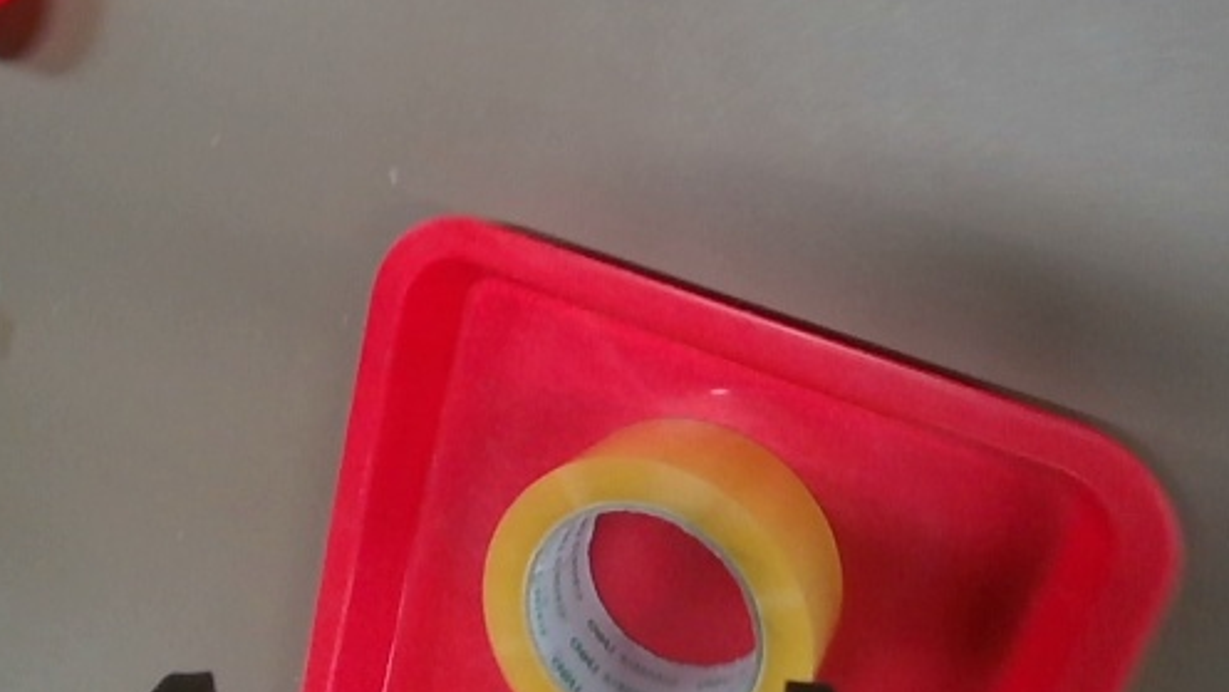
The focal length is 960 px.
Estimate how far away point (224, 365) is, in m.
0.425
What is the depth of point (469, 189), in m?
0.356
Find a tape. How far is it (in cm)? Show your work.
Pixel: (766, 574)
Edges: (506, 515), (808, 676)
Apparent span = sqrt((808 - 506)^2 + (676 - 515)^2) = 342 px
Physical span: about 10.6 cm
Distance = focal length * physical span / apparent span = 960 * 10.6 / 342 = 29.8 cm
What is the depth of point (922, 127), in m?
0.287
